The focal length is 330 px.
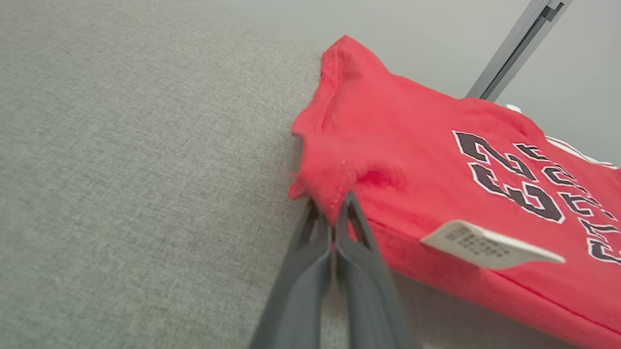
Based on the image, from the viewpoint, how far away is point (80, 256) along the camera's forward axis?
0.446 ft

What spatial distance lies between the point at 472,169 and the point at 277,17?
1.920 feet

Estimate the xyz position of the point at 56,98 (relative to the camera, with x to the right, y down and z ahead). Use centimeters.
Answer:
(-14.1, -4.3, 19.3)

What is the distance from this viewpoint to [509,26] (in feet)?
1.952

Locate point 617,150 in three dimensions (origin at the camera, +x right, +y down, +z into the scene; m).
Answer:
(0.704, -0.055, 0.682)

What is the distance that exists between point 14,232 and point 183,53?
0.179 metres

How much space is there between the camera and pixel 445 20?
2.030 feet

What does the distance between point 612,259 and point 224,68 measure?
0.325m

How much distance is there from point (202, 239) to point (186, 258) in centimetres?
1.1

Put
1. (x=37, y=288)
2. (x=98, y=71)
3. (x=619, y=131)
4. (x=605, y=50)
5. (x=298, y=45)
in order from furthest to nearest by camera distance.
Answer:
1. (x=619, y=131)
2. (x=605, y=50)
3. (x=298, y=45)
4. (x=98, y=71)
5. (x=37, y=288)

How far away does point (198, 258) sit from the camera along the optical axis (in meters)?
0.147

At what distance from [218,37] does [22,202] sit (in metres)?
0.220

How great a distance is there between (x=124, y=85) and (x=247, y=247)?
139mm

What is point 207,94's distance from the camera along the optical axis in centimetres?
23.3

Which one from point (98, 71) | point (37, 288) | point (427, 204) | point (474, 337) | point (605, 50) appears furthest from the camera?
point (605, 50)

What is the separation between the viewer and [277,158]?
20.5 centimetres

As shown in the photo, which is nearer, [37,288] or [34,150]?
[37,288]

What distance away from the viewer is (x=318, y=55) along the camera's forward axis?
0.363m

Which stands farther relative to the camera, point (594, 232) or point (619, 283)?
point (594, 232)

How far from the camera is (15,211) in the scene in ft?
0.465

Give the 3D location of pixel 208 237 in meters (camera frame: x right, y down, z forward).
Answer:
(-0.046, 0.029, 0.155)

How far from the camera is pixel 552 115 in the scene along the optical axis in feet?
2.223
